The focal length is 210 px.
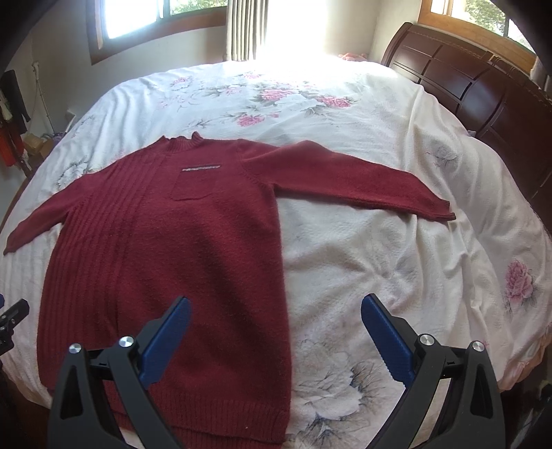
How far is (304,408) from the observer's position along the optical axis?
17.9 cm

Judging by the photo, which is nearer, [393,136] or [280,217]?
[280,217]

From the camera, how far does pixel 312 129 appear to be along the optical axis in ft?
1.573

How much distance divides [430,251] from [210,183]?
39.8cm

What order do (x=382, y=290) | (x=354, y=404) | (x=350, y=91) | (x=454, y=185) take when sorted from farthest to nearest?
(x=350, y=91)
(x=454, y=185)
(x=382, y=290)
(x=354, y=404)

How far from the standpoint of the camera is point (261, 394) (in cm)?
18.6

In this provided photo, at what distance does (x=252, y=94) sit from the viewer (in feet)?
2.161

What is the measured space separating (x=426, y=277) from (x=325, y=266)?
16.5 centimetres

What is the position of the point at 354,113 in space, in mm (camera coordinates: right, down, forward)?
(249, -389, 561)

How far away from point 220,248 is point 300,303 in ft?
0.415

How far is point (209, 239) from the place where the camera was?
0.932 ft

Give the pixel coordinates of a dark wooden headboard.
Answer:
(483, 86)

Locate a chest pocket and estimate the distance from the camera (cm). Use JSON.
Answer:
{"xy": [193, 183], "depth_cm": 36.8}

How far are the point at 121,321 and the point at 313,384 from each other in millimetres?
261

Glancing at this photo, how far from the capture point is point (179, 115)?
580 mm

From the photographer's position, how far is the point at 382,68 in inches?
29.90

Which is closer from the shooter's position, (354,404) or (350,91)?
(354,404)

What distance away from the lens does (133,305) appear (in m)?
0.227

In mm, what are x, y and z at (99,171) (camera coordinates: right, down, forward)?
(-482, -172, 405)
